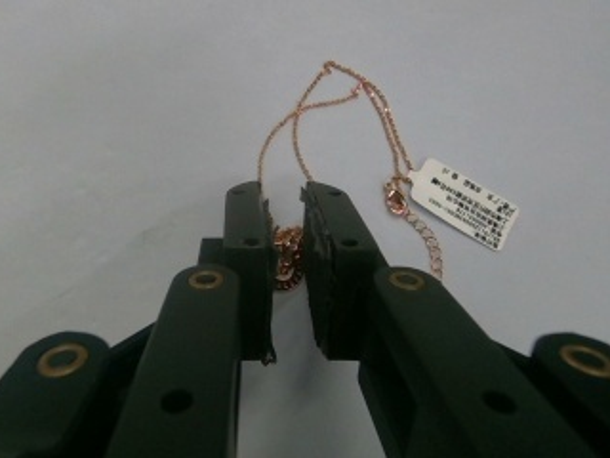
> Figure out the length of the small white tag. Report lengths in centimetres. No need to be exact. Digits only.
3
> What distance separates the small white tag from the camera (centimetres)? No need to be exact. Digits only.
12
